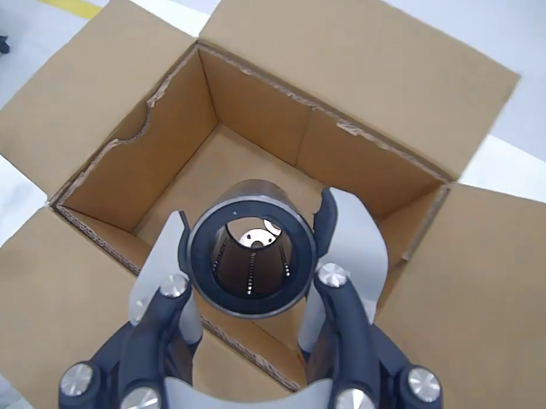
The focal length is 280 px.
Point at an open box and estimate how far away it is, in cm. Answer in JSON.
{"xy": [364, 62], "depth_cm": 27.6}
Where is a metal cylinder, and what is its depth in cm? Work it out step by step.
Location: (251, 306)
Edge pixels: (209, 209), (298, 301)
Size in pixels = √((298 − 209)² + (301 − 209)²) = 128 px
True size ≈ 4.8 cm
Depth = focal length × true size / size in pixels = 280 × 4.8 / 128 = 10.5 cm
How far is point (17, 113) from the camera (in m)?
0.29
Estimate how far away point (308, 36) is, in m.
0.29
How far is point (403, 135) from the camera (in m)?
0.26
